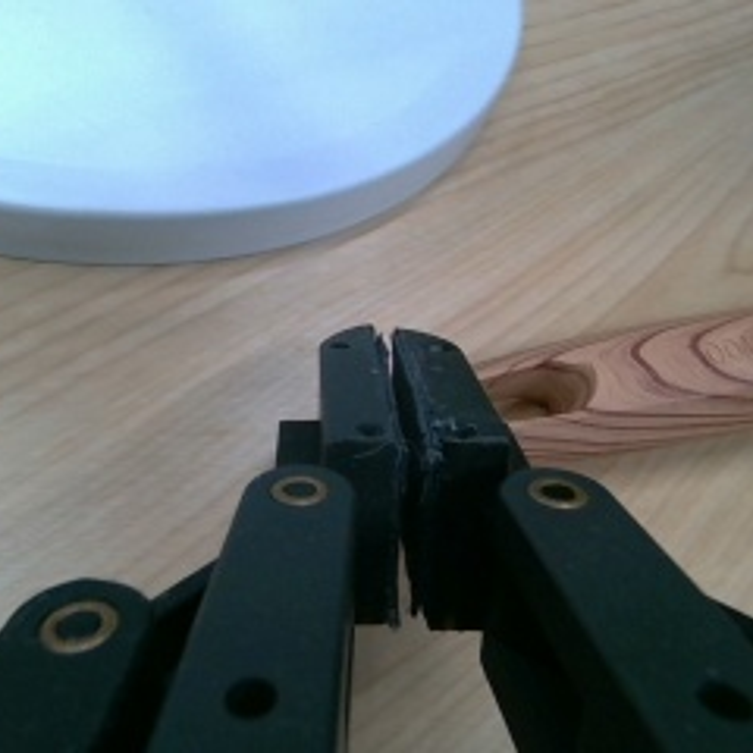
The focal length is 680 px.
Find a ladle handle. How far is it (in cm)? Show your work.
Location: (735, 368)
Edges: (723, 312), (741, 420)
Apparent size = sqrt((741 - 723)^2 + (420 - 312)^2) = 109 px
Physical size: about 2.0 cm
Distance from the camera = focal length * physical size / apparent size = 680 * 2.0 / 109 = 12.5 cm
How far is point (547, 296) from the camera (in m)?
0.139
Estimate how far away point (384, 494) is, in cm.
7.4
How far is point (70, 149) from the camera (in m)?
0.115
